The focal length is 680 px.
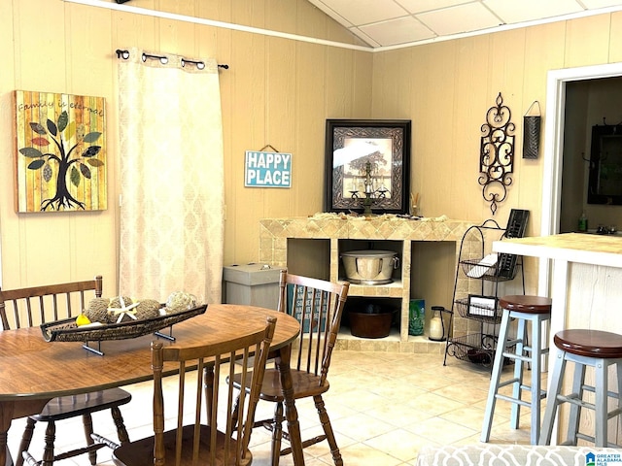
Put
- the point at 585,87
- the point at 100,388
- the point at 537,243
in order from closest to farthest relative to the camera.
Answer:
the point at 100,388
the point at 537,243
the point at 585,87

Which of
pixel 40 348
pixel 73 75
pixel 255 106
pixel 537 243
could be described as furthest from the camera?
pixel 255 106

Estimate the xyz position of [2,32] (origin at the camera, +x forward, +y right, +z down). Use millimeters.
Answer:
(3939, -1791, -1165)

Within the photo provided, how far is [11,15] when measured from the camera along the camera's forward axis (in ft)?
13.0

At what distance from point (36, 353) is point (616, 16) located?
151 inches

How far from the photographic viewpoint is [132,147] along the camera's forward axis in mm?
4457

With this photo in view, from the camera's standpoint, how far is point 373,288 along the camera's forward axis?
515 centimetres

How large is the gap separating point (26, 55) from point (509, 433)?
3.51 meters

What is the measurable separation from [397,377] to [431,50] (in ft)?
8.44

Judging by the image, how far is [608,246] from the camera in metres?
2.93

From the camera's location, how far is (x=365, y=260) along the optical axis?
204 inches

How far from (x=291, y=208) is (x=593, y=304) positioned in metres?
2.88

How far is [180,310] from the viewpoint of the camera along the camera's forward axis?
2672 millimetres

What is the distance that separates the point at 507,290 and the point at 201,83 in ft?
8.74

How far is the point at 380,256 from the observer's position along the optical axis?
17.1ft

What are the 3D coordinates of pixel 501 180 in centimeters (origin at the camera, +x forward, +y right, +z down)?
(493, 139, -38)

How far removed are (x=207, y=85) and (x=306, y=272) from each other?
1.70m

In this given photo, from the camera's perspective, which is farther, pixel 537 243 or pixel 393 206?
pixel 393 206

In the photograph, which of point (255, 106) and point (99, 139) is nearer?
point (99, 139)

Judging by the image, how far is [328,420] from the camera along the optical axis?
3.04 metres

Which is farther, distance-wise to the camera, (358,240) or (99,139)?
(358,240)

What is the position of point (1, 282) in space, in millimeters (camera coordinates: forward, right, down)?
(4039, -1842, 292)

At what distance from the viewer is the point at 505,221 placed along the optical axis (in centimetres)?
493
